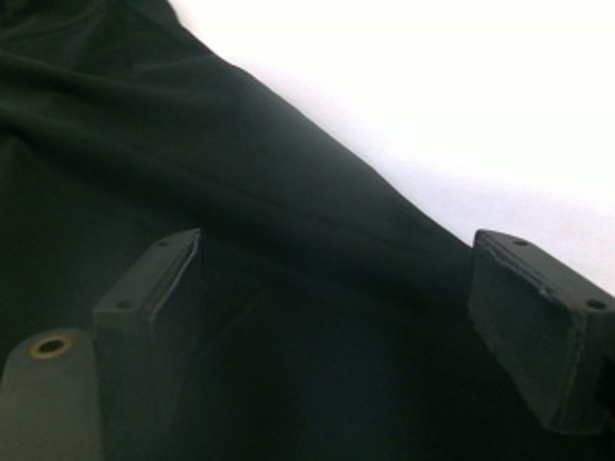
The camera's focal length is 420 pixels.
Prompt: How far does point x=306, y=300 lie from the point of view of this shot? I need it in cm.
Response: 13.8

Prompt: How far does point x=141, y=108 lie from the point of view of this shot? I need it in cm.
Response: 20.7

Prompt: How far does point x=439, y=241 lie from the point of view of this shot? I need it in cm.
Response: 14.7

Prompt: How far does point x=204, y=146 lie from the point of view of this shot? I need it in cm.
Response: 18.9

